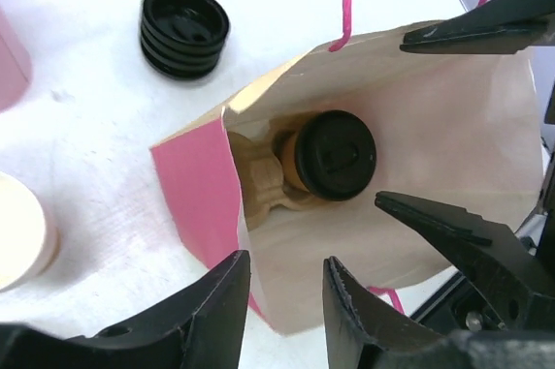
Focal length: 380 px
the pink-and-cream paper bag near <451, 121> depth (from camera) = 307 mm
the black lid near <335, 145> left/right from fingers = 38 mm to the right
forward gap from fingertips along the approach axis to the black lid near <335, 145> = 205 mm
